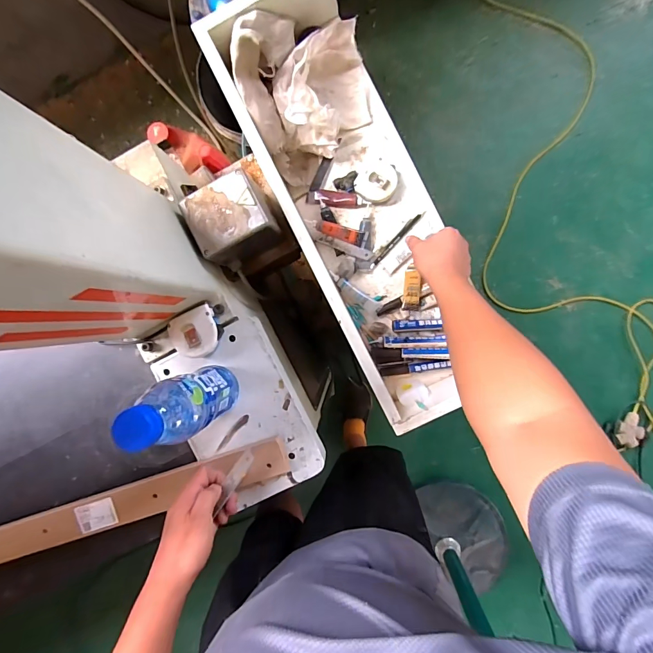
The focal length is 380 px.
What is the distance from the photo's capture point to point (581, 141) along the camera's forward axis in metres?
1.319

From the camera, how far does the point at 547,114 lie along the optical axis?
1.260 meters

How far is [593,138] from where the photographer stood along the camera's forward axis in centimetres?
131.3

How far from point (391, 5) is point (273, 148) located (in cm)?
104.2

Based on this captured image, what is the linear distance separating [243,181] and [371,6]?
1155mm

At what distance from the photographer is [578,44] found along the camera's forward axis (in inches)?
49.00

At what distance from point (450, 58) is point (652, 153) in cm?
76.3

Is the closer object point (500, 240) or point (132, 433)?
point (132, 433)

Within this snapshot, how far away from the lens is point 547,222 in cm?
129.5

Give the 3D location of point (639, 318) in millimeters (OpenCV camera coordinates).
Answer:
(1044, -27, 1254)

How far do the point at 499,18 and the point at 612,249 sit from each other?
0.888m

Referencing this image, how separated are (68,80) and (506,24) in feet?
4.890

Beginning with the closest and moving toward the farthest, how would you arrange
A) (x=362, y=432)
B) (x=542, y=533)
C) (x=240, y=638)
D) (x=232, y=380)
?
(x=542, y=533), (x=240, y=638), (x=232, y=380), (x=362, y=432)

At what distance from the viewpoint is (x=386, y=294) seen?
0.651 meters

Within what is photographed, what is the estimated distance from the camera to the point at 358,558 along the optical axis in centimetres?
47.0

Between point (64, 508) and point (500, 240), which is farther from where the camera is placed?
point (500, 240)

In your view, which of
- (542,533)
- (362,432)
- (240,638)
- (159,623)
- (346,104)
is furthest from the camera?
(362,432)

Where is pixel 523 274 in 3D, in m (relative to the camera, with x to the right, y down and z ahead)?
(0.689, -0.181, 1.314)

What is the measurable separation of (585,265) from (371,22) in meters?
1.095

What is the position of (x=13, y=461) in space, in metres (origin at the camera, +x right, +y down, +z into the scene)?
(-0.471, 0.203, 0.565)

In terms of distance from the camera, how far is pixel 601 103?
4.274 feet

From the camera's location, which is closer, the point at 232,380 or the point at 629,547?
the point at 629,547

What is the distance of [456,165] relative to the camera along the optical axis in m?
1.246
